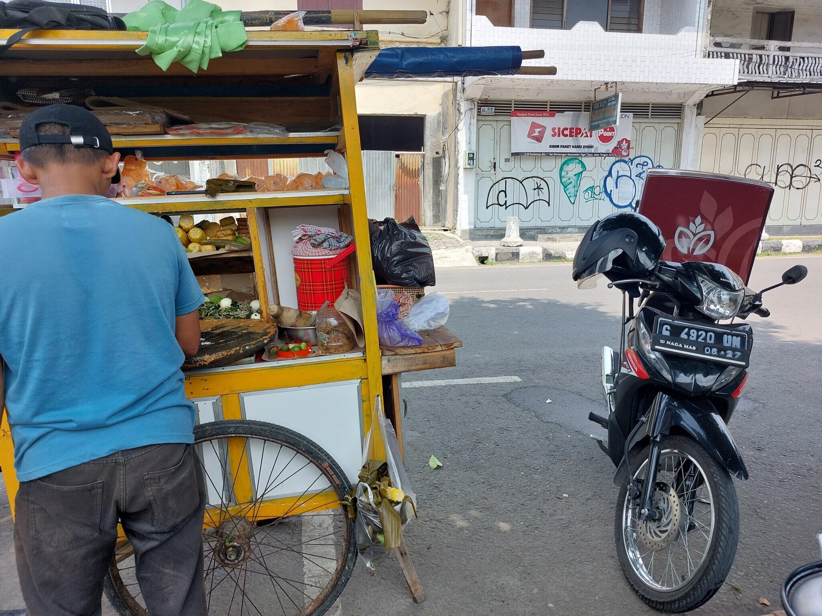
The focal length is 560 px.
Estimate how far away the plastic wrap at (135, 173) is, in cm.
261.7
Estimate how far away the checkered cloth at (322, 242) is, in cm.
254.1
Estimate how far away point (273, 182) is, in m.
3.016
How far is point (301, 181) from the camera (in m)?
2.916
